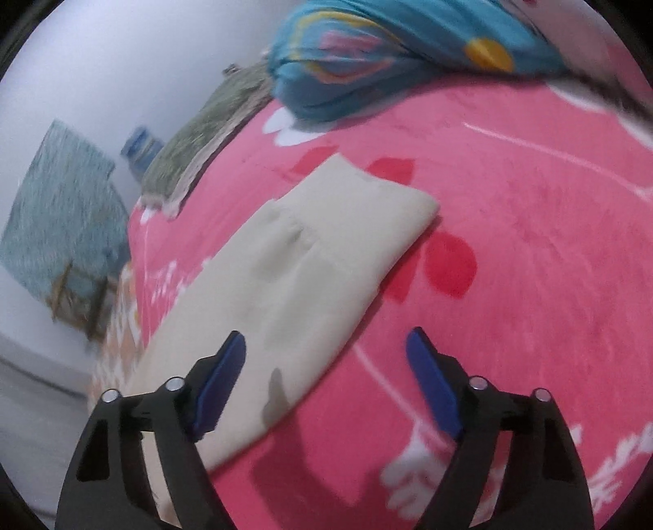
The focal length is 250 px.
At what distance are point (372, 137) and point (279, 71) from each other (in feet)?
0.483

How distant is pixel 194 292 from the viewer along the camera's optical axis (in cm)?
20.0

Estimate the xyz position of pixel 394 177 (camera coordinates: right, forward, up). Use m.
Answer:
(0.049, 0.160, 0.063)

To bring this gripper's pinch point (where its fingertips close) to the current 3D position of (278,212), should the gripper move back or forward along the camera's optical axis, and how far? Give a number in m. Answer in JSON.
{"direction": "forward", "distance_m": 0.049}

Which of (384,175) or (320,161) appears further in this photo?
(320,161)

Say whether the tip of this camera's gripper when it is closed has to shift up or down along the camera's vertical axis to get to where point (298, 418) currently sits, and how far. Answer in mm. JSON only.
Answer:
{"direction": "down", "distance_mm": 43}

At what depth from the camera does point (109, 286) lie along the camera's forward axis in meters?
1.097

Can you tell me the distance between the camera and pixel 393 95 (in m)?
0.221

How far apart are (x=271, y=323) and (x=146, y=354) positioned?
182 mm

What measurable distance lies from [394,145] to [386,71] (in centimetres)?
11.2

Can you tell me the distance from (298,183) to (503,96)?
219 millimetres

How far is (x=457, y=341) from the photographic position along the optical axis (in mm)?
96

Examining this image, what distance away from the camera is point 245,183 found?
26.5cm

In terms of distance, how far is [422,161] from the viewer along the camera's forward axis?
0.154 m

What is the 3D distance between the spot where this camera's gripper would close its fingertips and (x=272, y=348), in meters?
0.033

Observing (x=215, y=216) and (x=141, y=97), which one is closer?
(x=215, y=216)

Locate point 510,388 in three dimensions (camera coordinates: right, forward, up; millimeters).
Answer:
(77, 73, -49)

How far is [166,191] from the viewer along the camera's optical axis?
14.09 inches

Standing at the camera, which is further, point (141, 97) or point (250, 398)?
point (141, 97)

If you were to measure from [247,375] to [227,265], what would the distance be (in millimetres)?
88

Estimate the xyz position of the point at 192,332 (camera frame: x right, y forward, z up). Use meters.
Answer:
(-0.107, 0.179, -0.051)

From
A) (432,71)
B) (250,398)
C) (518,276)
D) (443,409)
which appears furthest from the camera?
(432,71)

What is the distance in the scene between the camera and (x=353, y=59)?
182 millimetres

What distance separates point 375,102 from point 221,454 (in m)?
0.342

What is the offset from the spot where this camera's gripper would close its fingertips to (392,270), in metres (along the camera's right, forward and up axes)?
(0.035, 0.001, 0.036)

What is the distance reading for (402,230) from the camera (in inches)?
4.98

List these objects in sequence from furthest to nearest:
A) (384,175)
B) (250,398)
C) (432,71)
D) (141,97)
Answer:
(141,97) → (432,71) → (384,175) → (250,398)
